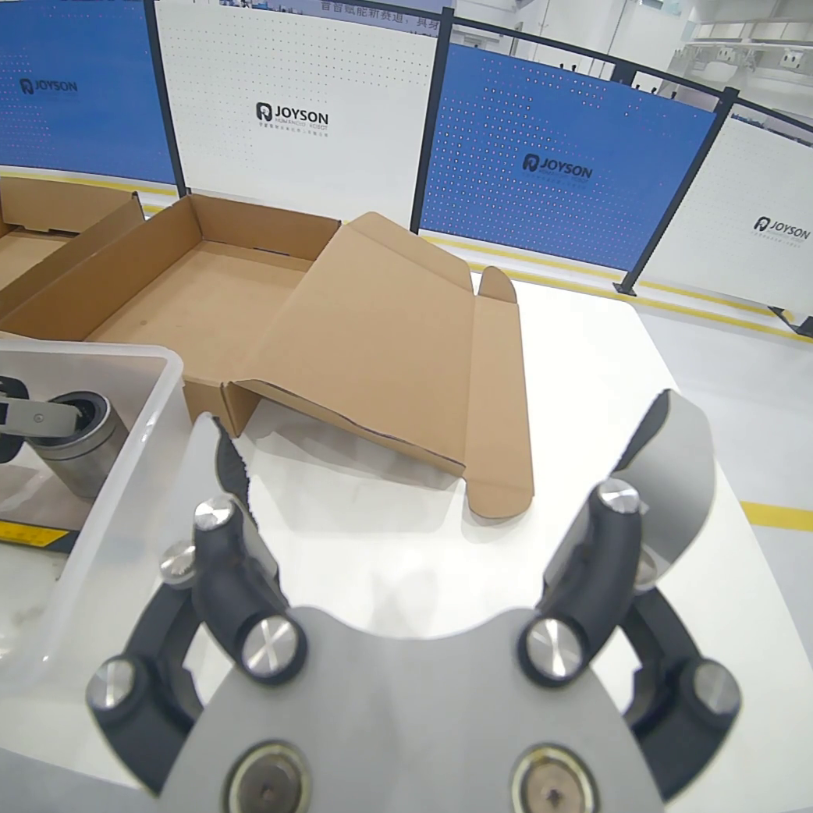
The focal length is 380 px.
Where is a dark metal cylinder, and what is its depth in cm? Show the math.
Pixel: (82, 459)
Endpoints: (58, 475), (103, 396)
Span in the image = sqrt((103 - 58)^2 + (475 - 396)^2) = 91 px
Physical span: about 5.9 cm
Depth = focal length * physical span / span in the image = 380 * 5.9 / 91 = 24.6 cm
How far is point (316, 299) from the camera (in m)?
0.369
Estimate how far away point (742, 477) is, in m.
1.394
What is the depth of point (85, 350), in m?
0.240
